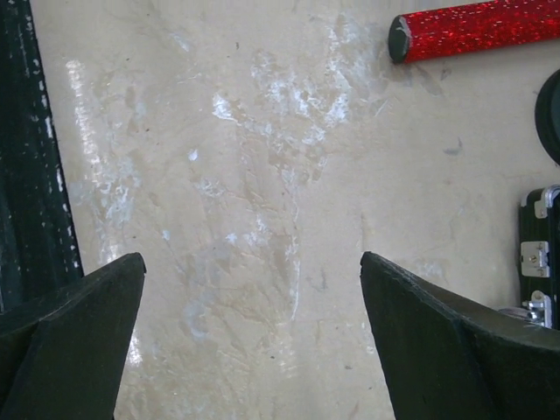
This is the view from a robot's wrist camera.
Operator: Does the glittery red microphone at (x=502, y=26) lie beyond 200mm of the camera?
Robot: Yes
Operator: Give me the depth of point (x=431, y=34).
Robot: Approximately 319mm
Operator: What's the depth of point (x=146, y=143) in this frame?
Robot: Approximately 314mm
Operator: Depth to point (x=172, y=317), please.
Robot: Approximately 302mm
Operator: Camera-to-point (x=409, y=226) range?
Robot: Approximately 336mm
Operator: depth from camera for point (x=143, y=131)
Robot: Approximately 314mm
